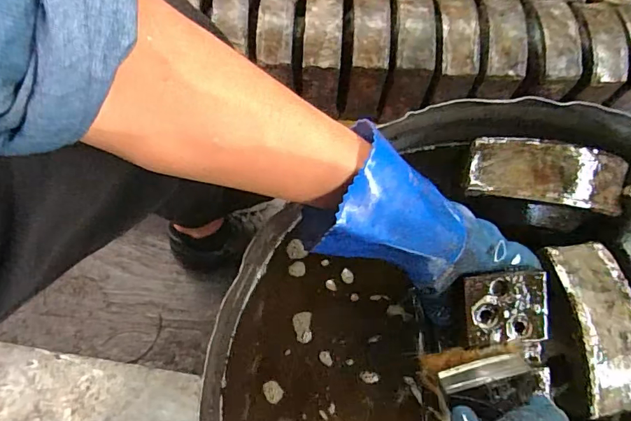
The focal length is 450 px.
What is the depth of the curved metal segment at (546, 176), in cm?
43.4
